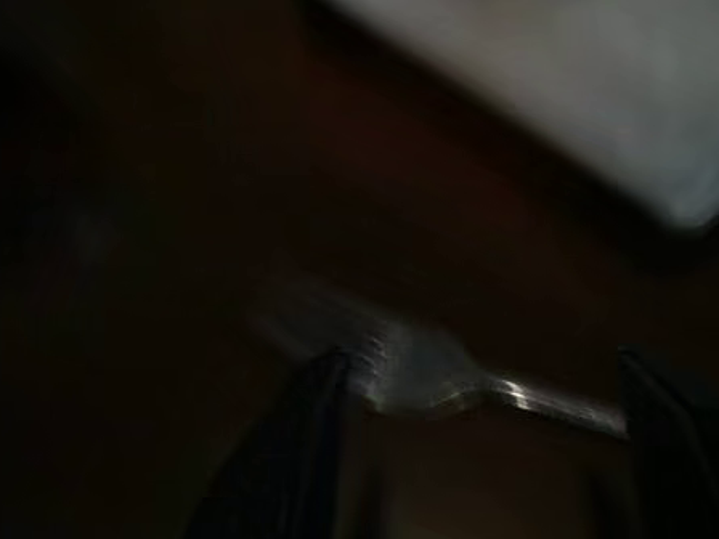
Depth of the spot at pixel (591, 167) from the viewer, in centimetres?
17.4 centimetres

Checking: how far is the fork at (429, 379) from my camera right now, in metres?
0.156 metres

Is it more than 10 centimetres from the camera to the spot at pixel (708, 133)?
Yep

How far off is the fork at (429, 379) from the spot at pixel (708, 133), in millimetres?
91 millimetres

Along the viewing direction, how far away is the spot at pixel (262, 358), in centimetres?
16.5 centimetres

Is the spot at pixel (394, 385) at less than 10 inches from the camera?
Yep

